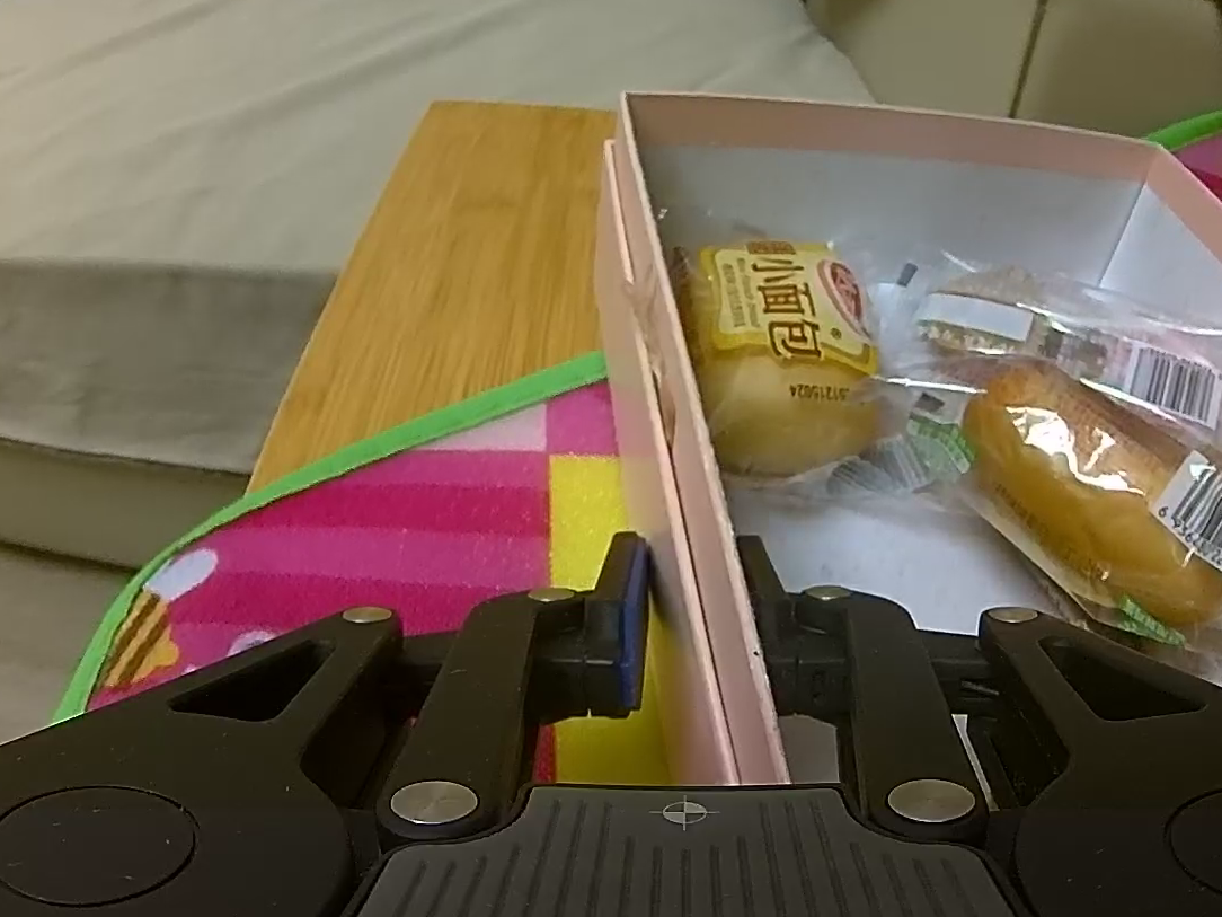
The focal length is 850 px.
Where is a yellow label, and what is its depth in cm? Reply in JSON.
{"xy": [794, 303], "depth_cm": 20.4}
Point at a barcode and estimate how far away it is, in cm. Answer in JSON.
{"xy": [1188, 389], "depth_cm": 19.8}
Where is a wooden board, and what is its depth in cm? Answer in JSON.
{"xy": [462, 288], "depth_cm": 27.3}
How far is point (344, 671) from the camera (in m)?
0.08
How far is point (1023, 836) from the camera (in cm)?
5.3
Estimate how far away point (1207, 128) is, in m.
0.39
